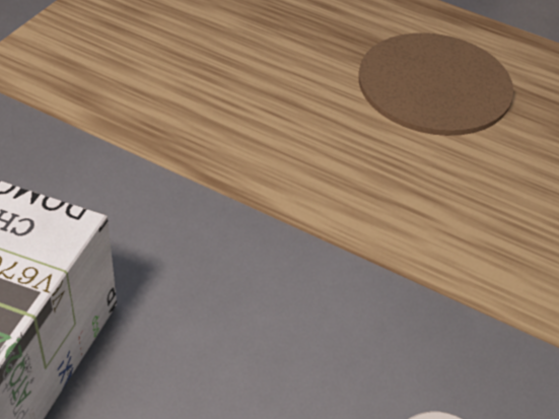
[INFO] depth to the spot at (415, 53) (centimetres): 56.1
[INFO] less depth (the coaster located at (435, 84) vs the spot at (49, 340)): spot at (49, 340)
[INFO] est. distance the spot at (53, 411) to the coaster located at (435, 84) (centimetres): 28.8
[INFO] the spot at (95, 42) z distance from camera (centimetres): 55.6
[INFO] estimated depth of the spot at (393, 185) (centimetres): 48.7
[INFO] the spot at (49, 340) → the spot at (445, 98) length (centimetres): 27.6
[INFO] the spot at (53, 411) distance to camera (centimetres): 38.3
